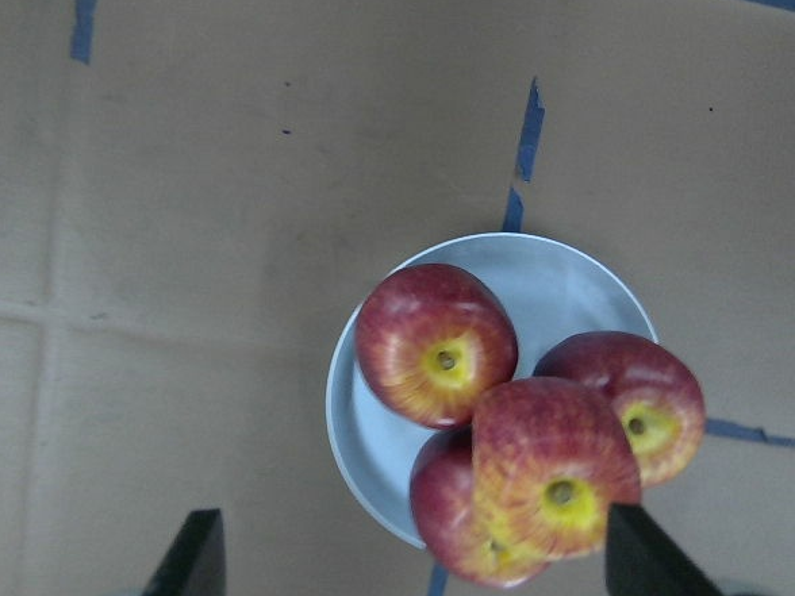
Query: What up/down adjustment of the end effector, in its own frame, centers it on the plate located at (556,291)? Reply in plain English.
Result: In the gripper's frame, the vertical correction needed to align with the plate located at (556,291) is 0.04 m up.
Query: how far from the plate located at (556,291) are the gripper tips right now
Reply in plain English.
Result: My estimate: 0.21 m.
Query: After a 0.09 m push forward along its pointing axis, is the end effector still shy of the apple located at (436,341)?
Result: Yes
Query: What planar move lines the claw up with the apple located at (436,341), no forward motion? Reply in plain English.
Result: 0.02 m to the right and 0.03 m up should do it.
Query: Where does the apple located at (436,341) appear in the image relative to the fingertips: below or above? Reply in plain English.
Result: In the image, the apple located at (436,341) is above the fingertips.
